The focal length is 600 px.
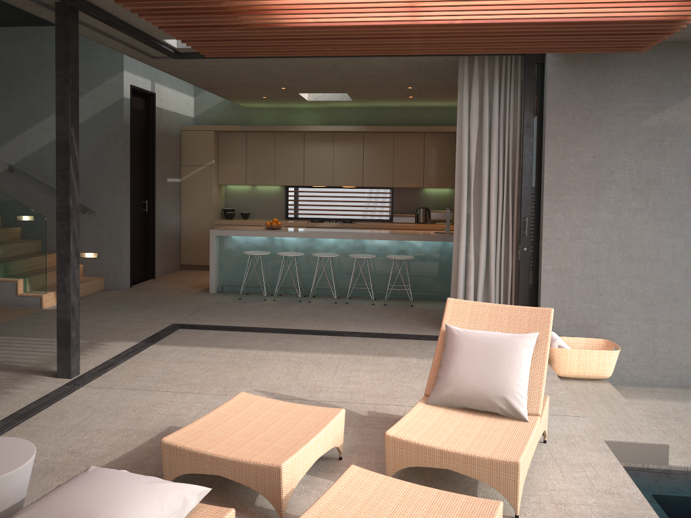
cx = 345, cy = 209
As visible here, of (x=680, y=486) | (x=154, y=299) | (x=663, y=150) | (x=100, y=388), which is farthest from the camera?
(x=154, y=299)

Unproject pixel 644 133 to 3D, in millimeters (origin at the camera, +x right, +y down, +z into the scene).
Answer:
(2817, -707, 5613)

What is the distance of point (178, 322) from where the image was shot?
263 inches

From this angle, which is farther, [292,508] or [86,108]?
[86,108]

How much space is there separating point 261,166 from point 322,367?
597 centimetres

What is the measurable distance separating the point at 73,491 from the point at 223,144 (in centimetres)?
885

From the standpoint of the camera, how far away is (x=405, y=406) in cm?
430

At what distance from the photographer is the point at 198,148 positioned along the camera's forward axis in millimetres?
10513

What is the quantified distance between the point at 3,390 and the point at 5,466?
2276 mm

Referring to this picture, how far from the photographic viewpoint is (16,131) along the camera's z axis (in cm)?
873

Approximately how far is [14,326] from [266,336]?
8.96 feet

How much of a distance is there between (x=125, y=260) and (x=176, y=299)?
1.26 meters

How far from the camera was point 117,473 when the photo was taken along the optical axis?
235cm

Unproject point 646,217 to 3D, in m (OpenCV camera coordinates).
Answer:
(2.84, 0.08, 5.64)

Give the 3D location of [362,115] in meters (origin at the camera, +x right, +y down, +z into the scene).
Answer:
(0.31, -1.68, 10.75)

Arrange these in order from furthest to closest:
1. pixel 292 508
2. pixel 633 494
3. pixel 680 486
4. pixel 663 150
pixel 663 150
pixel 680 486
pixel 633 494
pixel 292 508

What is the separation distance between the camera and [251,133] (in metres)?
10.6

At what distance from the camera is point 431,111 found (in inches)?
417

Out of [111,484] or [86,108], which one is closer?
[111,484]

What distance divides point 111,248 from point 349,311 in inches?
146

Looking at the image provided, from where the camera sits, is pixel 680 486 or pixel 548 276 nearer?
pixel 680 486

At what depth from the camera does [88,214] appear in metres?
8.64

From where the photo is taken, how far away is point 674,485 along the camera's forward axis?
12.6 feet
